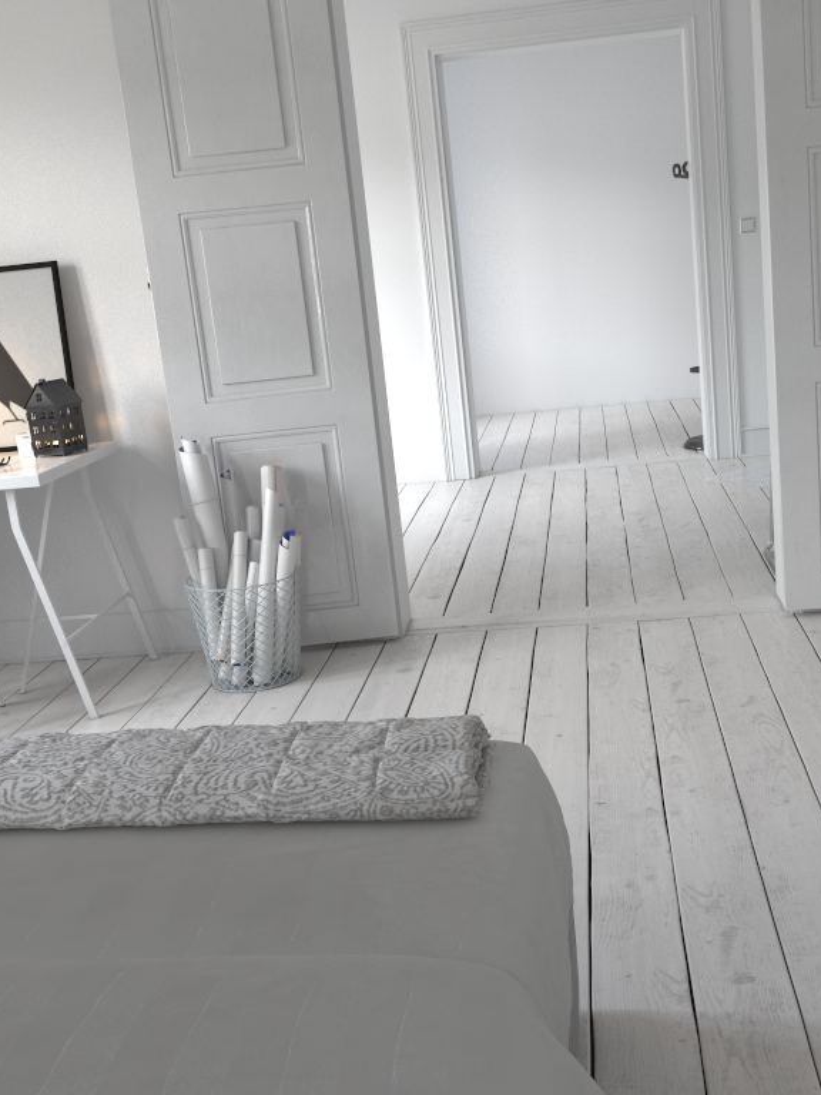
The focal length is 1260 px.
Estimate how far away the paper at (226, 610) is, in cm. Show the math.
Opposite edges: (230, 555), (222, 664)
Physical span ~ 35.1 cm
Span in pixels = sqrt((230 - 222)**2 + (664 - 555)**2) = 109 px
Depth = focal length * physical span / span in pixels = 1260 * 35.1 / 109 = 405.7 cm
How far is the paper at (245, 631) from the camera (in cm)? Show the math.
Opposite edges: (249, 562), (238, 687)
Physical span ~ 40.4 cm
Span in pixels = sqrt((249 - 238)**2 + (687 - 562)**2) = 125 px
Depth = focal length * physical span / span in pixels = 1260 * 40.4 / 125 = 407.2 cm
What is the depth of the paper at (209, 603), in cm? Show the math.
Opposite edges: (204, 547), (215, 660)
Physical span ~ 36.7 cm
Span in pixels = sqrt((215 - 204)**2 + (660 - 547)**2) = 114 px
Depth = focal length * physical span / span in pixels = 1260 * 36.7 / 114 = 405.6 cm
